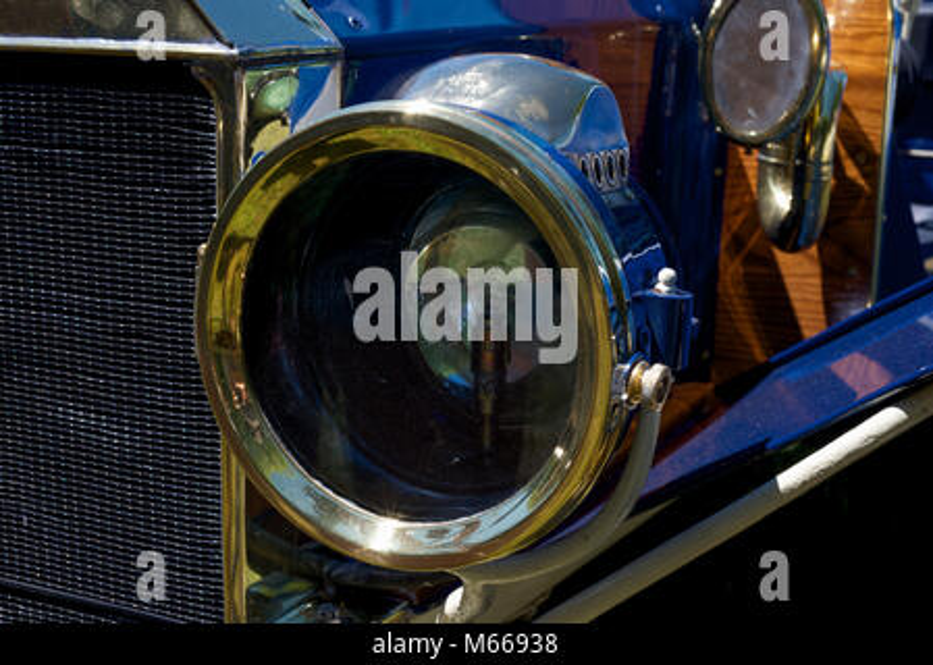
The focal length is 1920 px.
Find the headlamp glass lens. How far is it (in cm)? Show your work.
Position in the image: (395, 377)
Endpoints: (329, 169), (491, 506)
Size in the image = sqrt((491 - 329)**2 + (506 - 169)**2) = 374 px
Real size ~ 20.3 cm
Distance from the camera = focal length * real size / size in the image = 1920 * 20.3 / 374 = 104.2 cm
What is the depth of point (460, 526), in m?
0.98
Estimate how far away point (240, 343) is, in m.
1.03
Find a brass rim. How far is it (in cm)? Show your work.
Position in the image: (566, 244)
Endpoints: (404, 102), (424, 568)
Size in the image = sqrt((424 - 404)**2 + (568 - 102)**2) = 466 px
Real size ~ 23.0 cm
Distance from the camera = focal length * real size / size in the image = 1920 * 23.0 / 466 = 94.8 cm
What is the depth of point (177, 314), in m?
1.09
